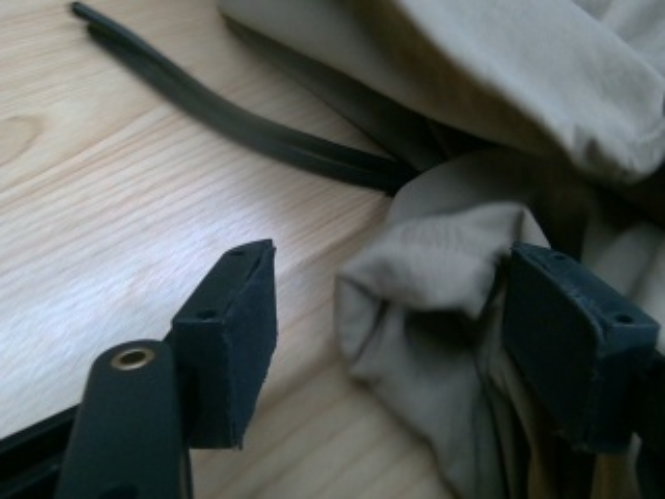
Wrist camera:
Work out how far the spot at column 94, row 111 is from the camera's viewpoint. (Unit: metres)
Seen from the camera, the spot at column 94, row 111 lies at a depth of 0.147 metres.
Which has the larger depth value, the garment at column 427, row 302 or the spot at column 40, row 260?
Between the garment at column 427, row 302 and the spot at column 40, row 260, the object deeper in the scene is the spot at column 40, row 260.
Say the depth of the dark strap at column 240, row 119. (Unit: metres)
Looking through the camera, the dark strap at column 240, row 119 is about 0.156 metres away.
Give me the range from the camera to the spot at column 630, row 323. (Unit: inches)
The range from the camera to the spot at column 630, row 323 is 2.6 inches.
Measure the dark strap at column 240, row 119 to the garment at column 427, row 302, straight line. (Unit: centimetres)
As the crow flies, the dark strap at column 240, row 119 to the garment at column 427, row 302 is 9.7 centimetres.
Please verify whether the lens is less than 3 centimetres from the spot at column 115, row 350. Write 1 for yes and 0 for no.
0
